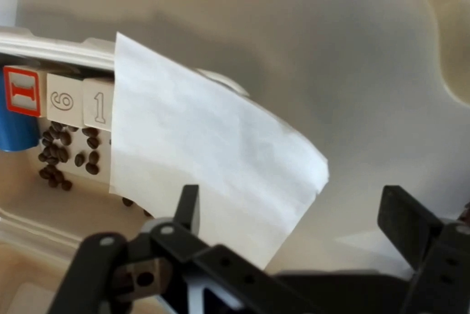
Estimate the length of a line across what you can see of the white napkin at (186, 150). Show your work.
Real size ≈ 12.4 cm
Edges: (113, 112), (305, 211)
Size in pixels = √((305 - 113)² + (211 - 112)²) = 216 px
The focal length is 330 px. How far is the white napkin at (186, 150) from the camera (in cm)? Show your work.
Depth = focal length × real size / size in pixels = 330 × 12.4 / 216 = 18.9 cm
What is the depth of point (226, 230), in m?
0.206
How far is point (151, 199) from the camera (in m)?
0.232
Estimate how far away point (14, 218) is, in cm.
28.7
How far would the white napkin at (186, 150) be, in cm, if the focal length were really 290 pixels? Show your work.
Depth = focal length × real size / size in pixels = 290 × 12.4 / 216 = 16.6 cm
